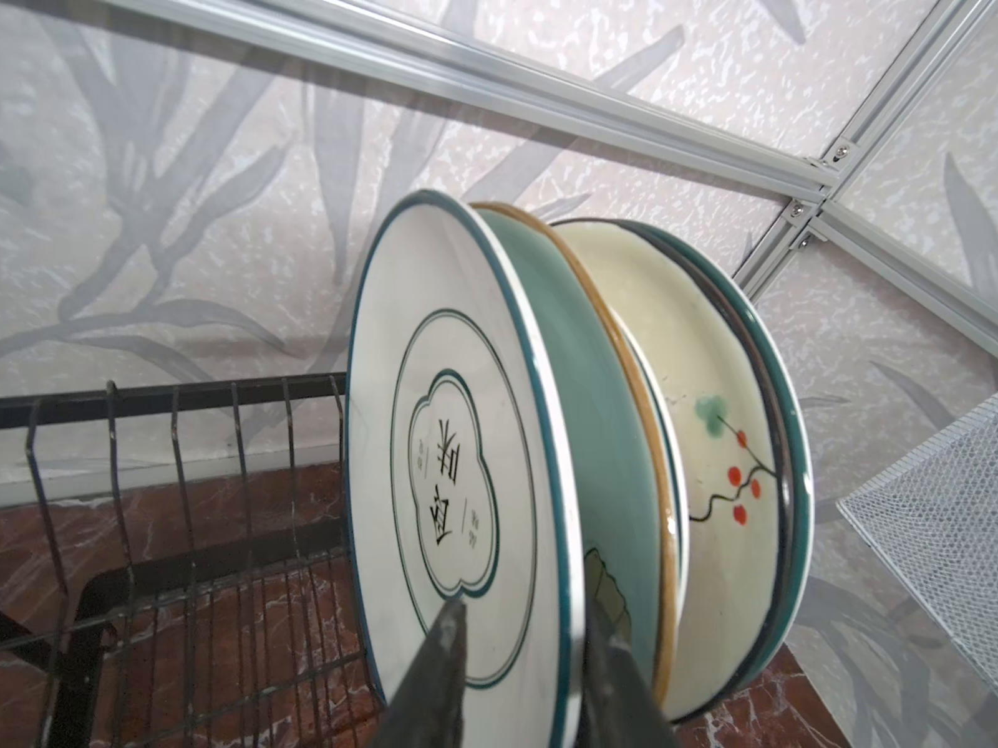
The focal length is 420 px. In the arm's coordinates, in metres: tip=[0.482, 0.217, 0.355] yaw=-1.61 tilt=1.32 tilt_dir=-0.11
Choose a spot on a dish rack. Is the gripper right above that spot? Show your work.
Dish rack: pixel (151, 616)
Spot straight below the gripper: (521, 615)
Gap right in the picture: about -0.220 m
Gap up in the picture: about 0.093 m
Picture right, in the arm's axes = (cos(yaw), sin(yaw)) = (cos(-1.61), sin(-1.61)) = (-0.039, -0.999)
Picture up, in the arm's axes = (-sin(yaw), cos(yaw)) = (0.999, -0.039)
Move = gap right * picture right + gap up * picture up = -0.220 * (-0.039, -0.999) + 0.093 * (0.999, -0.039) = (0.101, 0.216) m
Goal = tip + move = (0.482, 0.217) + (0.101, 0.216) = (0.583, 0.433) m
Length of the move = sqrt(0.101^2 + 0.216^2) = 0.238 m
Lined up (within 0.02 m)? 0.238 >= 0.02, so no
